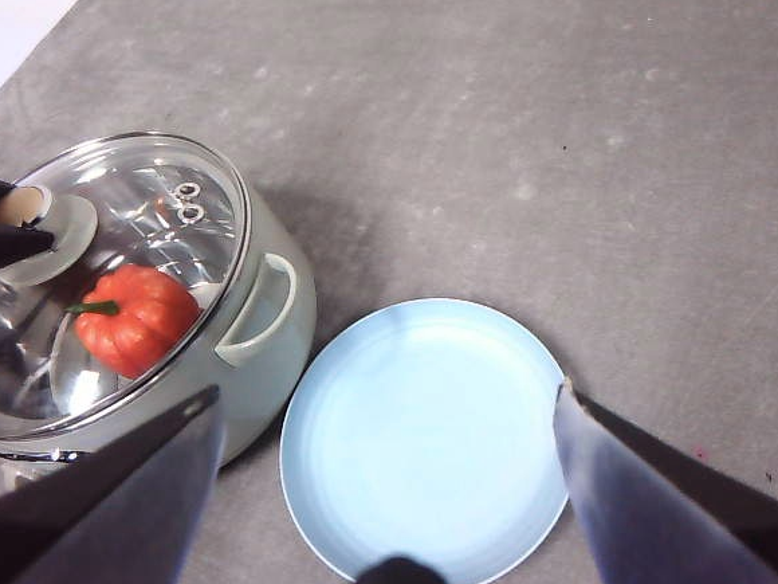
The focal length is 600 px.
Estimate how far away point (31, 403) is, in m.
0.411
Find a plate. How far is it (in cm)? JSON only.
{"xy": [420, 434], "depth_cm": 41.9}
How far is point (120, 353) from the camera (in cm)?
40.8
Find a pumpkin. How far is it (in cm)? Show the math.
Pixel: (136, 316)
Endpoints: (96, 357), (169, 276)
Size in pixels = √((169 − 96)² + (357 − 276)²) = 109 px
Actual size ≈ 7.2 cm
Depth = focal length × actual size ÷ size in pixels = 600 × 7.2 ÷ 109 = 39.6 cm
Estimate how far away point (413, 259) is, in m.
0.505
